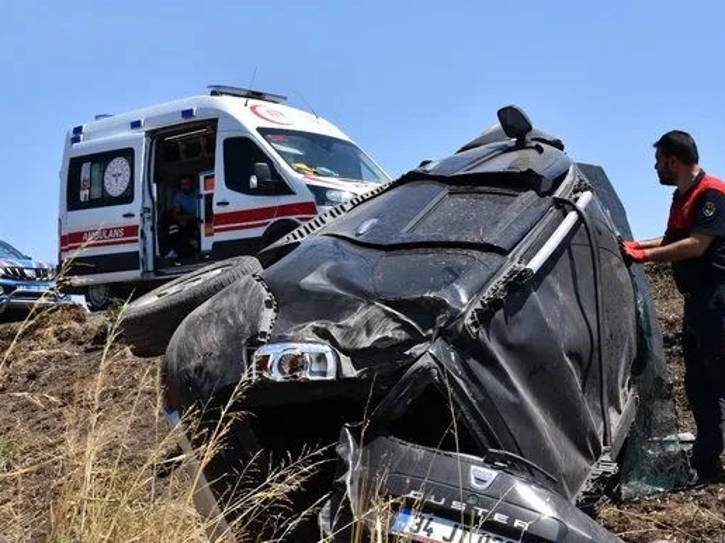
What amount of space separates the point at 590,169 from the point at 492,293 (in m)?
1.97

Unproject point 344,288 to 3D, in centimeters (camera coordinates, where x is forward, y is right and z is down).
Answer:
(325, -5, 5)

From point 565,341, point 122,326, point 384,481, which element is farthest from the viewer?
point 122,326

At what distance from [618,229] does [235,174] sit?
6.73 m

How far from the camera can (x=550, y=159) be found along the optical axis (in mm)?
4255

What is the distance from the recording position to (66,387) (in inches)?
297

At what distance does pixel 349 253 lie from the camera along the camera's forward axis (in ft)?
11.5

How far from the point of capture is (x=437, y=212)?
12.4 feet

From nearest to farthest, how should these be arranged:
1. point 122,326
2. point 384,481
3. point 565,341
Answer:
point 384,481 → point 565,341 → point 122,326

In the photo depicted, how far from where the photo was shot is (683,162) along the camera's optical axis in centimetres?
498

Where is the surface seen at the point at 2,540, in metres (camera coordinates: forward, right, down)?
(3.32, -1.14, 0.85)

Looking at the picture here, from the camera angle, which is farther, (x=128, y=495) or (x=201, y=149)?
(x=201, y=149)

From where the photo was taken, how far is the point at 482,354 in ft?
9.95

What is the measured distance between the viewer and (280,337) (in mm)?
3122

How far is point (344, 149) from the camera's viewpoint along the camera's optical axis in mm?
11454

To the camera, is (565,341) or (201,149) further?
(201,149)

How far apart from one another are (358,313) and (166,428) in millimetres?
3003

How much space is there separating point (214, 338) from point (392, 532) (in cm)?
91

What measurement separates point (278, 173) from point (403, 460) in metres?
7.77

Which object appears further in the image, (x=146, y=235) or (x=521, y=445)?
(x=146, y=235)

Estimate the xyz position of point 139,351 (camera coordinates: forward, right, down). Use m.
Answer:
(4.17, -0.89, 0.32)

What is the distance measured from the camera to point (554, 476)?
3088 millimetres

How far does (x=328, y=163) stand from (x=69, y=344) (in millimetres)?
3553
